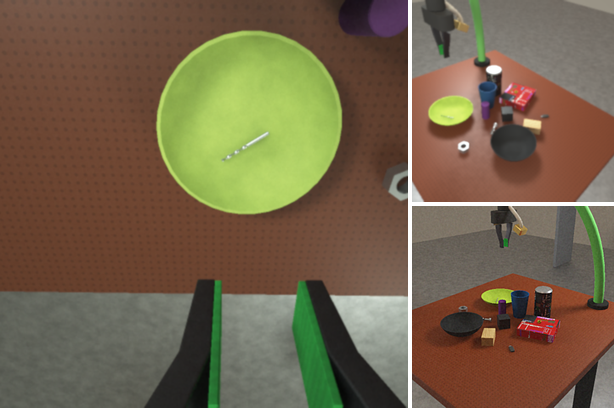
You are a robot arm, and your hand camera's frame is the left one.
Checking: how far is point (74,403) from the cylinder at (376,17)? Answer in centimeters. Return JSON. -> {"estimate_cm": 222}
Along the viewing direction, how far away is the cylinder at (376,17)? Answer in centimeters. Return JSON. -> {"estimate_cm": 20}
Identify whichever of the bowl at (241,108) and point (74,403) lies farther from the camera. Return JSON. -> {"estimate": "point (74,403)"}
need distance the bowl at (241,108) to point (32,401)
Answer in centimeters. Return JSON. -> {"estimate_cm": 218}
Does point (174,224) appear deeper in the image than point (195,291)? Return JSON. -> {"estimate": true}
